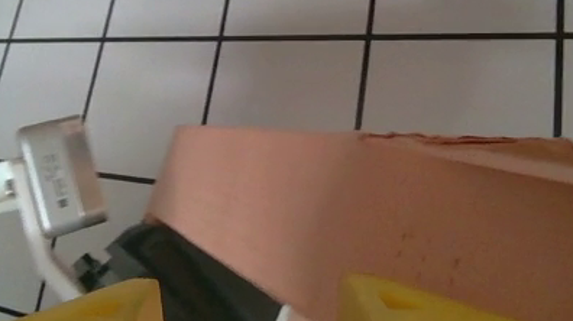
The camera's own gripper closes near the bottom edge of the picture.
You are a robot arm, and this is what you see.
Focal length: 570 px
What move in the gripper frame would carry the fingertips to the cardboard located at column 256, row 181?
right: 0.004 meters / down: 0.025 meters / forward: 0.071 meters
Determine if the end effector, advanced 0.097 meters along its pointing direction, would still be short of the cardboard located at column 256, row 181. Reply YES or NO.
NO
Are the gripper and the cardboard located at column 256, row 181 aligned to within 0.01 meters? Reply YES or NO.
NO
